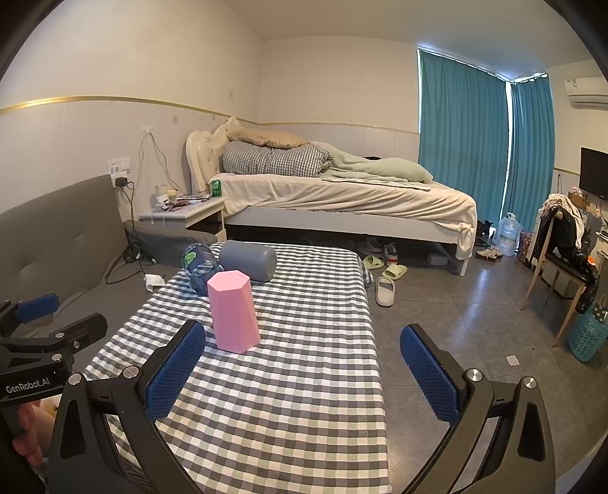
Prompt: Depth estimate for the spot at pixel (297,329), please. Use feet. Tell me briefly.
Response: It's 1.1 ft away.

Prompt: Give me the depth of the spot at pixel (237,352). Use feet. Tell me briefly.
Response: About 0.9 ft from the camera.

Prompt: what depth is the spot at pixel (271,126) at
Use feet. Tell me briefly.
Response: Depth: 8.8 ft.

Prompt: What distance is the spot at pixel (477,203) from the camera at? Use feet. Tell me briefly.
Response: Roughly 8.6 ft.

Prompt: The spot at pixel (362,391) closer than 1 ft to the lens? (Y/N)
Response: Y

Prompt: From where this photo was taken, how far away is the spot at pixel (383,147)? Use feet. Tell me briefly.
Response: Somewhere near 8.5 ft.

